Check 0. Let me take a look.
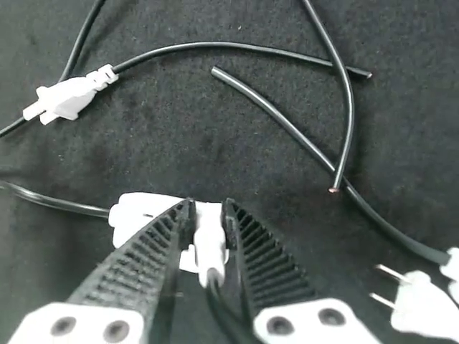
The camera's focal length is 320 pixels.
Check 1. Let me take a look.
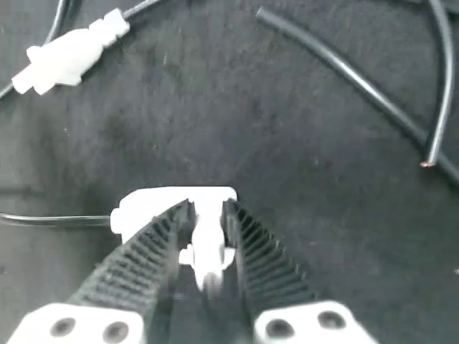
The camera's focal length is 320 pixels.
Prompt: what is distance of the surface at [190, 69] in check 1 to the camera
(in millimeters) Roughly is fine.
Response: Seen from the camera, the surface at [190, 69] in check 1 lies at a depth of 127 mm.

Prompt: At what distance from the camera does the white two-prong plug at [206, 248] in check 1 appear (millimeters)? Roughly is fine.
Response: The range from the camera to the white two-prong plug at [206, 248] in check 1 is 115 mm.

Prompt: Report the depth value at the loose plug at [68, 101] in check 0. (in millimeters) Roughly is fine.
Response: The camera sees the loose plug at [68, 101] in check 0 at a depth of 169 mm.

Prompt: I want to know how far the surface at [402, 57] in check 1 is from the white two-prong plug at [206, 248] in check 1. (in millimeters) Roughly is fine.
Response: Taking depth into account, the surface at [402, 57] in check 1 and the white two-prong plug at [206, 248] in check 1 are 94 mm apart.

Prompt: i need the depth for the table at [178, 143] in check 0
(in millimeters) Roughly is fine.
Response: The distance from the camera to the table at [178, 143] in check 0 is 168 mm.

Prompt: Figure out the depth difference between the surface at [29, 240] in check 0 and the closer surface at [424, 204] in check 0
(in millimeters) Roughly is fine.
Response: Measured from the camera, the surface at [29, 240] in check 0 sits behind the surface at [424, 204] in check 0 by 57 mm.

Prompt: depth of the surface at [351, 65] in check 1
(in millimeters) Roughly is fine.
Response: From the lens, the surface at [351, 65] in check 1 is about 115 mm away.

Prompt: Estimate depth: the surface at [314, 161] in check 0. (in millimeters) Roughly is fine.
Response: The depth at the surface at [314, 161] in check 0 is 149 mm.

